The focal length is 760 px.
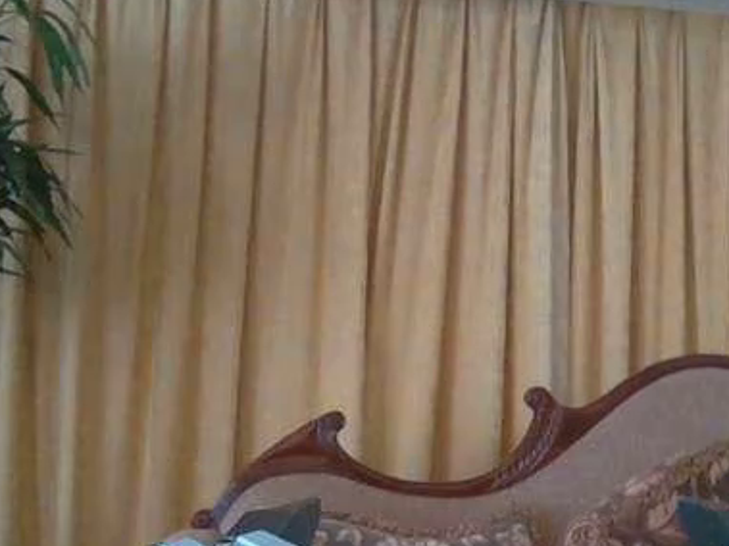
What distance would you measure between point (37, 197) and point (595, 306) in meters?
1.76

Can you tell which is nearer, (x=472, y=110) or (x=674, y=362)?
(x=674, y=362)

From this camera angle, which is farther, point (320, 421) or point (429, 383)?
point (429, 383)

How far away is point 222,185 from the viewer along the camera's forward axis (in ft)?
8.54

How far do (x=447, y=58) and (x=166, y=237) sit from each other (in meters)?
1.13

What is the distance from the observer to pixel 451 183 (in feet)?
8.59

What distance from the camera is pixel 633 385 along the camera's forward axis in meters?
2.03

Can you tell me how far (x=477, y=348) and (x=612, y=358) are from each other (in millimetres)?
486

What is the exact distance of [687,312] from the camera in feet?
8.61

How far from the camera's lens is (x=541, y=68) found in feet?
8.71

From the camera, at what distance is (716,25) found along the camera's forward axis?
108.57 inches

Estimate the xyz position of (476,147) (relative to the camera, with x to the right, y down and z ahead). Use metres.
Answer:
(0.391, -0.436, 2.653)

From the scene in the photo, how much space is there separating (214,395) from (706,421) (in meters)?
1.52

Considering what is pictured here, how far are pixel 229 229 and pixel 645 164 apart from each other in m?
1.48

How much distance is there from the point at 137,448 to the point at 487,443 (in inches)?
44.81

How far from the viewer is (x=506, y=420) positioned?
251.2 cm

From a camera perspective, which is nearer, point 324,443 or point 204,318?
point 324,443

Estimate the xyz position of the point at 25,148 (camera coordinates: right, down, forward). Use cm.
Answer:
(-80.5, -29.3, 196.6)

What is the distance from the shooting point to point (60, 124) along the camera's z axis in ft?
8.54

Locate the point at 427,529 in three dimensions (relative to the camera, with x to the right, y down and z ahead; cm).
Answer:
(15.4, 62.8, 180.7)

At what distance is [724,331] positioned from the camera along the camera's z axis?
8.579 feet
